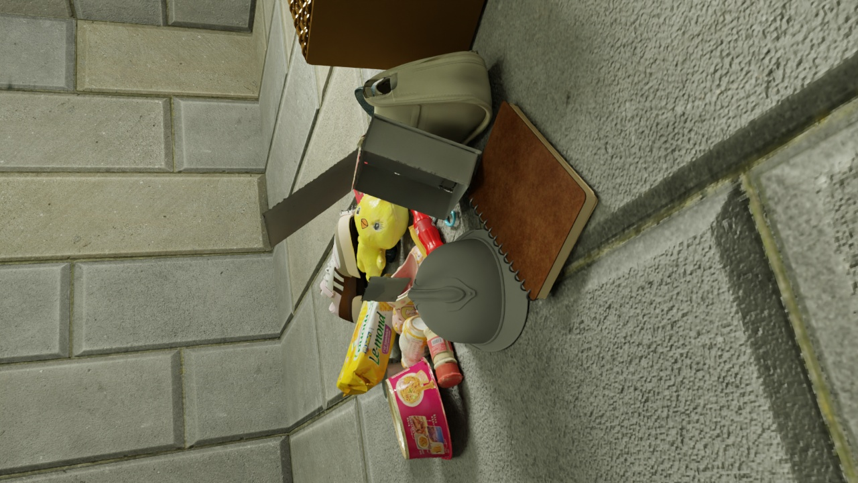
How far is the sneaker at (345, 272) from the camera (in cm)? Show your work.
Edges: (354, 219), (330, 310)
Physical size across the line of sight ≈ 21.1 cm
Size in the image = √((354 − 330)² + (310 − 219)²) = 94 px
Focal length ≈ 620 px
Distance from the camera = focal length × physical size ÷ size in the image = 620 × 21.1 ÷ 94 = 139.2 cm
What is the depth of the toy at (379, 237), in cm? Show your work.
Edges: (366, 194), (366, 280)
Physical size across the line of sight ≈ 17.1 cm
Size in the image = 280 − 194 = 86 px
Distance from the camera = focal length × physical size ÷ size in the image = 620 × 17.1 ÷ 86 = 123.3 cm
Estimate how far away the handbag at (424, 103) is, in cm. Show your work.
Edges: (355, 95), (491, 95)
Physical size across the line of sight ≈ 20.4 cm
Size in the image = 491 − 355 = 136 px
Distance from the camera = focal length × physical size ÷ size in the image = 620 × 20.4 ÷ 136 = 93.0 cm
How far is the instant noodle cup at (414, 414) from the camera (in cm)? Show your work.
Edges: (423, 358), (449, 459)
Physical size across the line of sight ≈ 17.9 cm
Size in the image = √((449 − 423)² + (459 − 358)²) = 104 px
Distance from the camera = focal length × physical size ÷ size in the image = 620 × 17.9 ÷ 104 = 106.7 cm
